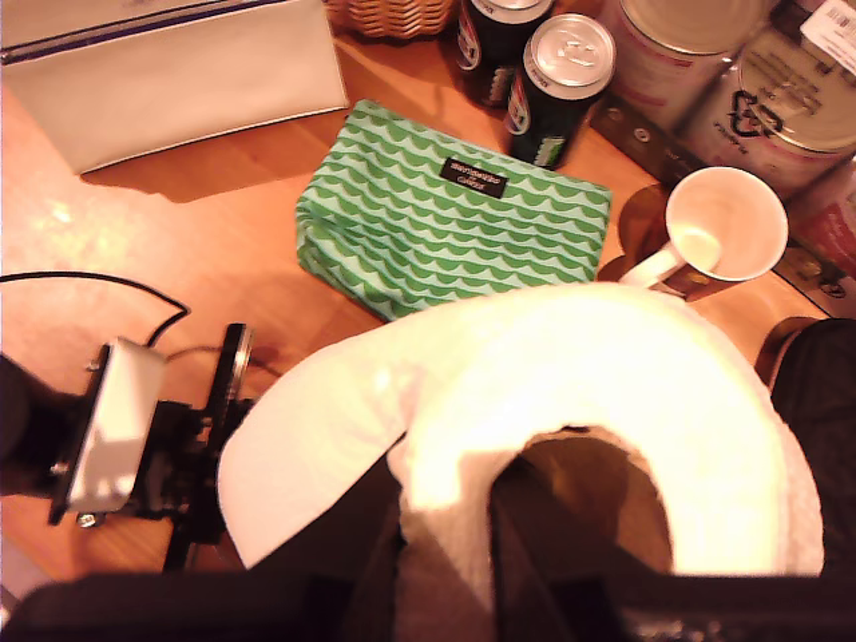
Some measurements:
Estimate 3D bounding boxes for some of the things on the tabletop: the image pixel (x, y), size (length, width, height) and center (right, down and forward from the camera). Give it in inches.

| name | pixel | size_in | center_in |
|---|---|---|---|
| white mug | [726, 226] | [3.9, 3.2, 3.1] | [7.7, -1.9, 17.5] |
| green patterned pouch | [401, 217] | [8.5, 6.1, 2.0] | [0.6, -2.6, 18.0] |

